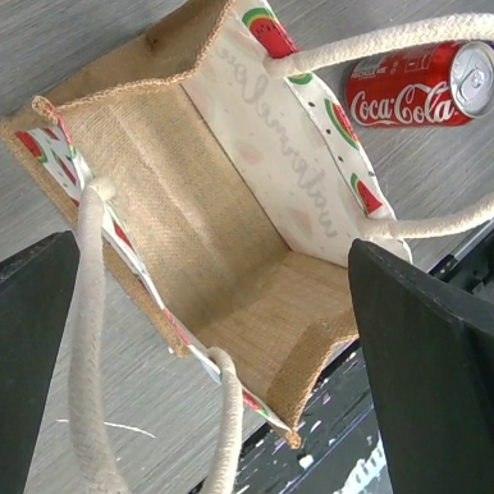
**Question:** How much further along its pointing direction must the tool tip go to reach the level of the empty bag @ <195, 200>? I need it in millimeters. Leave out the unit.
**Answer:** 160

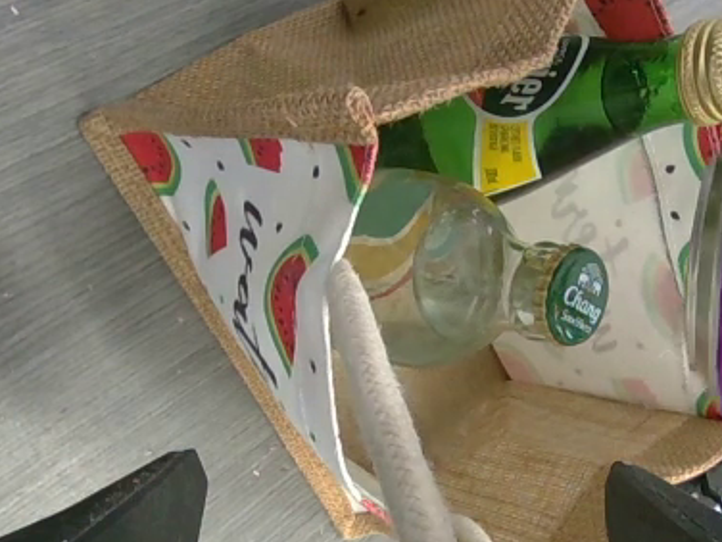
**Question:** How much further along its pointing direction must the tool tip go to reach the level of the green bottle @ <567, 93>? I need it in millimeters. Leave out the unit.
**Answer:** 133

